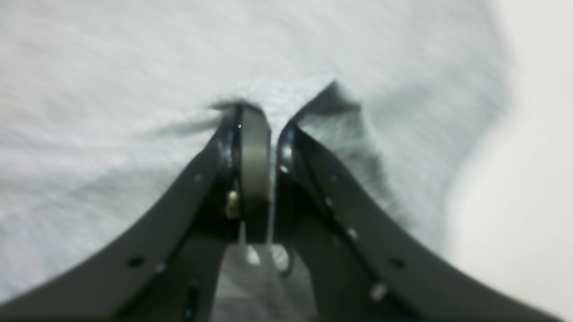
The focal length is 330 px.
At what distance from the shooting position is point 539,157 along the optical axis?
191 mm

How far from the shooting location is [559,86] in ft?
0.642

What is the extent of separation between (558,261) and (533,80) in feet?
0.352

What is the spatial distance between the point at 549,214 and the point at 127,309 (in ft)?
0.743

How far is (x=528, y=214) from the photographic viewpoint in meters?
0.190

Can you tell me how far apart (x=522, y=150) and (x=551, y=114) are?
30mm

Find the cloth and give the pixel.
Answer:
(50, 50)

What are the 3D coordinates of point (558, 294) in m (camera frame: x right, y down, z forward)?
(0.158, 0.077, 0.193)

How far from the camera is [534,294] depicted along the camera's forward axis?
0.626ft

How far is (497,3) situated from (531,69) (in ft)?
0.147

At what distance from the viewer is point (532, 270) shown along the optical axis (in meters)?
0.190

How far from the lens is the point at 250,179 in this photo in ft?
0.304

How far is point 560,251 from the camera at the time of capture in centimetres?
19.3

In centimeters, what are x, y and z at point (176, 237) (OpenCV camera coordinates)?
(-2.2, 1.5, 6.5)

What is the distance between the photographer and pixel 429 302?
1.99 inches
